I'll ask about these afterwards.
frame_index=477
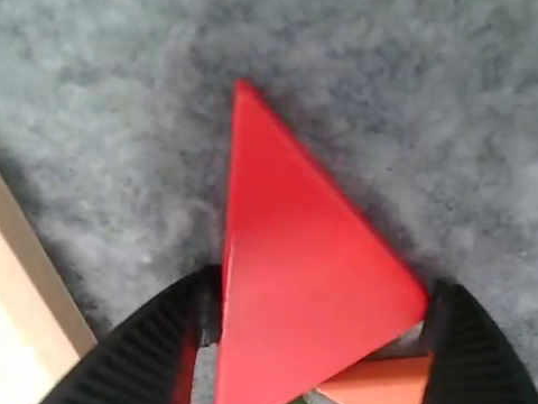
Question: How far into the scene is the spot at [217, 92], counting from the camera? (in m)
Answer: Depth: 0.090 m.

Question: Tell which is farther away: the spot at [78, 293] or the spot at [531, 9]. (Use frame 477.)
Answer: Looks like the spot at [78, 293].

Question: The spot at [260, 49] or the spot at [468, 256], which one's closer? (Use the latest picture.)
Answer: That would be the spot at [260, 49].

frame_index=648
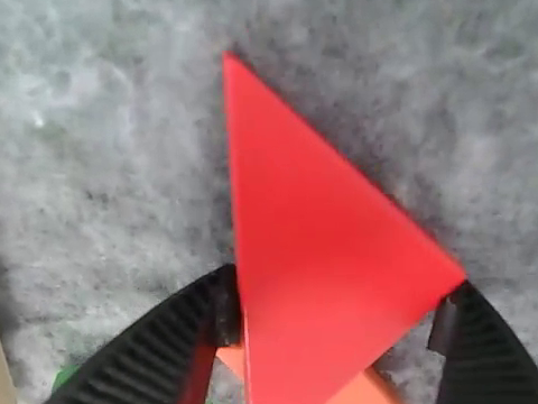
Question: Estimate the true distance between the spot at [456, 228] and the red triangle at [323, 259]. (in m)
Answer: My estimate is 0.029 m.

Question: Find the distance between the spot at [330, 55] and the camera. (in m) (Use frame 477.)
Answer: The spot at [330, 55] sits about 0.086 m away.

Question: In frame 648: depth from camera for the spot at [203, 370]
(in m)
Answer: The depth is 0.098 m.

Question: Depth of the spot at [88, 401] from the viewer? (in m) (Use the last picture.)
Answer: That's 0.081 m.

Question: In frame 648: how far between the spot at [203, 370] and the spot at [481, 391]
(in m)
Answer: approx 0.050 m

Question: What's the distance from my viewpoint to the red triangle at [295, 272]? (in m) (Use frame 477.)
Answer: Close to 0.103 m.

